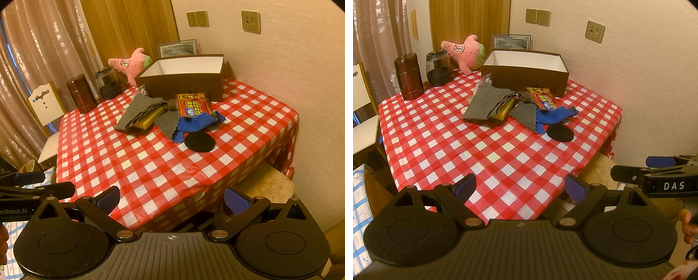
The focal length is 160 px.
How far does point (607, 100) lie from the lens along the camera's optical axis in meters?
0.661

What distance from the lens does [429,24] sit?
1.778 feet

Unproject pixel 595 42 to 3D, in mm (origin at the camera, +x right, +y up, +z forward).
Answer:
(334, 424, 570)

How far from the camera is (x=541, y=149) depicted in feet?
1.451

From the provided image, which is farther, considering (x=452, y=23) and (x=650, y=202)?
(x=452, y=23)

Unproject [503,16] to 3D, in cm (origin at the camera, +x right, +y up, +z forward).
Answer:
(-10.4, 73.8, 76.9)

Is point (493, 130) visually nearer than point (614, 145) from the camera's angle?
Yes

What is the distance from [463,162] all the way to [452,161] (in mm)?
30

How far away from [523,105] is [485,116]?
155 mm

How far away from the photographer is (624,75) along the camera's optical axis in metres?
0.553

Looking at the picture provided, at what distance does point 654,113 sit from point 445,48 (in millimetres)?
1009

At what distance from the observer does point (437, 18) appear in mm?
526

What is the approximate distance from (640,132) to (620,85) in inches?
9.61

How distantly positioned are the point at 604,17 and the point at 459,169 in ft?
2.563

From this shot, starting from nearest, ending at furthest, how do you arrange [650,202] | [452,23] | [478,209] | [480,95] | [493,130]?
1. [650,202]
2. [478,209]
3. [493,130]
4. [480,95]
5. [452,23]

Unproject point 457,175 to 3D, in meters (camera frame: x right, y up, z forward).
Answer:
(-0.156, -0.093, 0.365)

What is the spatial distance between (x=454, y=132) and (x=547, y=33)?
682 mm

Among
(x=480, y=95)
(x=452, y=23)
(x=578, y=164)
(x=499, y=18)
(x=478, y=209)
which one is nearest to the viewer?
(x=478, y=209)

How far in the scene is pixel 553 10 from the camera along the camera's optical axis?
1.993 ft

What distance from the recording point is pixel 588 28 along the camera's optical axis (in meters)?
0.551

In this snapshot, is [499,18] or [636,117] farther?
[499,18]

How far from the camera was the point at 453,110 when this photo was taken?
542mm

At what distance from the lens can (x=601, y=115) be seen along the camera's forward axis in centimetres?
57.4
